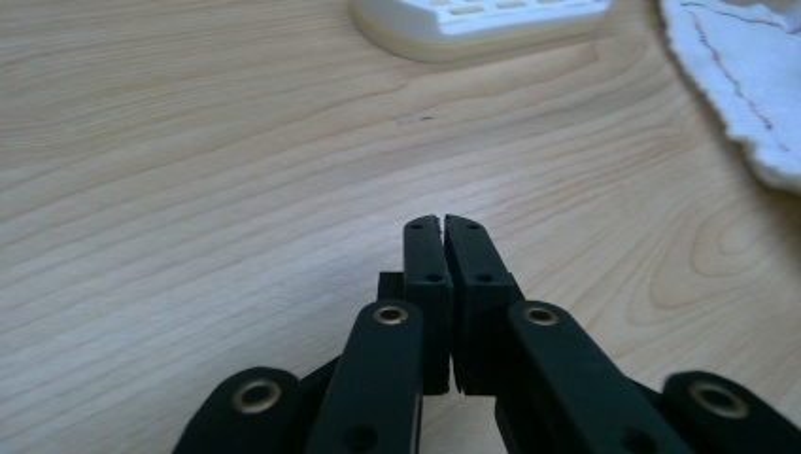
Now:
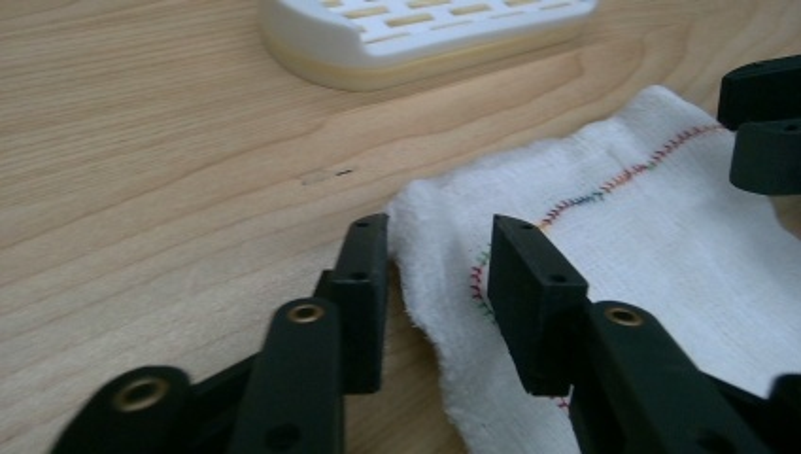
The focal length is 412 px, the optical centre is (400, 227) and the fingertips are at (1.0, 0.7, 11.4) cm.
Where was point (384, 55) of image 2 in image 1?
[453, 34]
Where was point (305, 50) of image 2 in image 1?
[393, 28]
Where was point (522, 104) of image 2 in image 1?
[551, 79]
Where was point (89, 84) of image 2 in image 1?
[236, 46]
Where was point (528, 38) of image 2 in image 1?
[555, 29]
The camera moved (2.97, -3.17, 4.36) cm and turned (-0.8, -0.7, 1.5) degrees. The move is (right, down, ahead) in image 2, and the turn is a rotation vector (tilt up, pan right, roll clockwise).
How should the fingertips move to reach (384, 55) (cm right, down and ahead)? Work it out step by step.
Match in image 1: (453, 34)
Lens distortion: small
Without the rotation = (453, 34) rotated by (0.8, 0.7, -1.5) degrees = (453, 25)
Shift in x = 453 − 384 = 69 px
Pixels from centre = 453 − 400 = 53 px
Depth = (focal length × move right − pixels from centre × move ahead) ÷ shift = (412 × 2.97 − 53 × 4.36) ÷ 69 = (1223.64 − 231.08) ÷ 69 = 992.56 ÷ 69 = 14.4 cm
Right of the camera = (x − centre x) × depth ÷ focal length = (384 − 400) × 14.4 ÷ 412 = -0.6 cm
Down from the camera = (y − centre y) × depth ÷ focal length = (55 − 227) × 14.4 ÷ 412 = -6.0 cm
From the fingertips = (right, down, depth) − fingertips = (-0.6, -6.0, 14.4) − (1.0, 0.7, 11.4) = (-1.6, -6.7, 3.0) cm
Would the fingertips close on that exact spot? no
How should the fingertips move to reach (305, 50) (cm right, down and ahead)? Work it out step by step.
Match in image 1: (393, 28)
Lens distortion: small
Without the rotation = (393, 28) rotated by (0.8, 0.7, -1.5) degrees = (393, 21)
Shift in x = 393 − 305 = 88 px
Pixels from centre = 393 − 400 = -7 px
Depth = (focal length × move right − pixels from centre × move ahead) ÷ shift = (412 × 2.97 − (-7) × 4.36) ÷ 88 = (1223.64 − (-30.52)) ÷ 88 = 1254.16 ÷ 88 = 14.3 cm
Right of the camera = (x − centre x) × depth ÷ focal length = (305 − 400) × 14.3 ÷ 412 = -3.3 cm
Down from the camera = (y − centre y) × depth ÷ focal length = (50 − 227) × 14.3 ÷ 412 = -6.1 cm
From the fingertips = (right, down, depth) − fingertips = (-3.3, -6.1, 14.3) − (1.0, 0.7, 11.4) = (-4.3, -6.8, 2.9) cm
Would the fingertips close on that exact spot? no
